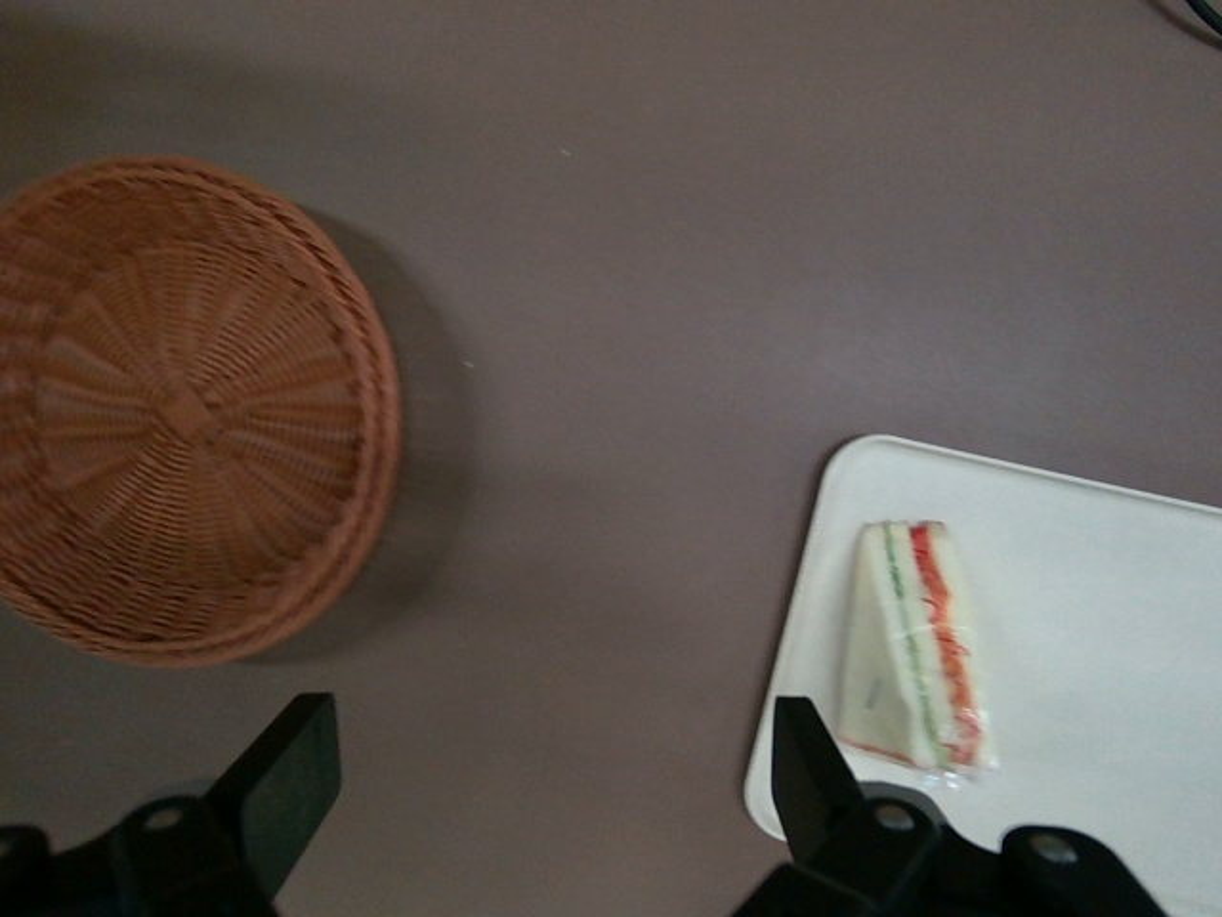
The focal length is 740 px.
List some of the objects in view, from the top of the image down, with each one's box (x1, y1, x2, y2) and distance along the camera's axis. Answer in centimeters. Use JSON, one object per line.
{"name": "brown wicker basket", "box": [0, 159, 401, 665], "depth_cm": 45.4}
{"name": "white tray", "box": [745, 436, 1222, 917], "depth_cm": 45.1}

